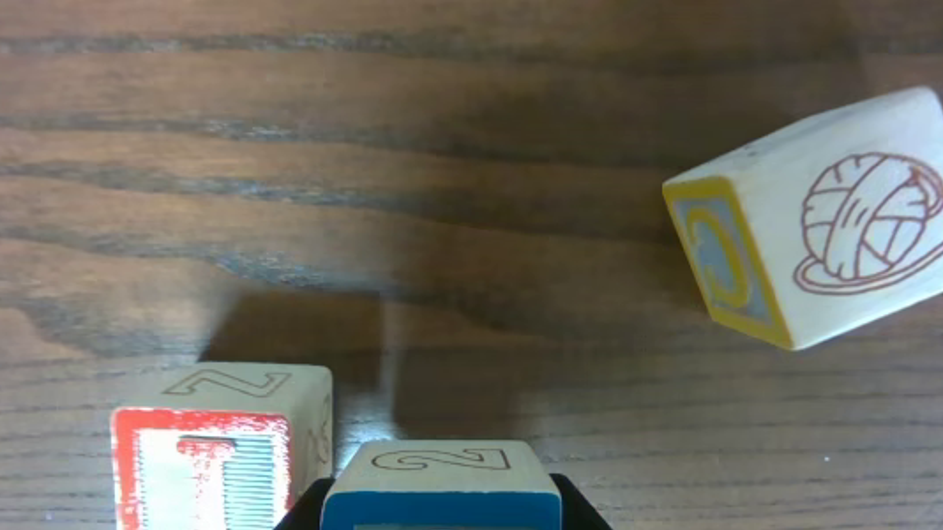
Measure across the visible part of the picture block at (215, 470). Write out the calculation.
Physical size: about 3.7 cm
Edge pixels: (115, 470), (331, 470)
Apparent size = 331 - 115 = 216 px
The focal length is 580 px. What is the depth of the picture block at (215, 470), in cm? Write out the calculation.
Distance from the camera = focal length * physical size / apparent size = 580 * 3.7 / 216 = 9.9 cm
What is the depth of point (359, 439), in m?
0.122
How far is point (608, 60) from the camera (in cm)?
10.8
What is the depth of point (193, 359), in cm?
12.1
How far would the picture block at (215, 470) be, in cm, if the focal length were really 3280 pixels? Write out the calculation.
Distance from the camera = focal length * physical size / apparent size = 3280 * 3.7 / 216 = 56.2 cm
